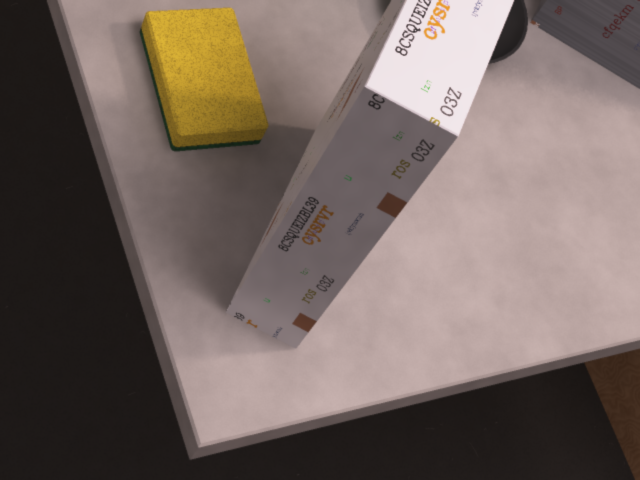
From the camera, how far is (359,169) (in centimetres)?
78.1

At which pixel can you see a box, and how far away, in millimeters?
(368, 157), 769 millimeters

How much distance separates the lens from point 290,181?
1.034 m

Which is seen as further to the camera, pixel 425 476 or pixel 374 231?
pixel 425 476

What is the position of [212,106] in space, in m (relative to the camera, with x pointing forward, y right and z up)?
(1.019, -0.081, 0.101)

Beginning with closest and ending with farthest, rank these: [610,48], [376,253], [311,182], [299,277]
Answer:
[311,182]
[299,277]
[376,253]
[610,48]

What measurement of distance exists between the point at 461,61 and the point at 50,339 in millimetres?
1286

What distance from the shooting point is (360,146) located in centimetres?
76.4

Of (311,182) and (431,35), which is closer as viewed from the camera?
(431,35)

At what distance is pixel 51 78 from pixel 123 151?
116.7 centimetres

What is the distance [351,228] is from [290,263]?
7.3cm

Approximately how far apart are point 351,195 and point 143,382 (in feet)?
3.906

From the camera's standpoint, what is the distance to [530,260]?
3.540 feet

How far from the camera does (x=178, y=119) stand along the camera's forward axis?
1.004 m

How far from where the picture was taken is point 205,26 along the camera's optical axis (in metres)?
1.051

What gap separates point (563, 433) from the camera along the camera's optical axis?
2120 millimetres

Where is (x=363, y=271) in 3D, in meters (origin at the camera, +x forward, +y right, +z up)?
(1.025, 0.033, -0.024)

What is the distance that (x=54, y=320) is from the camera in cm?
194.0
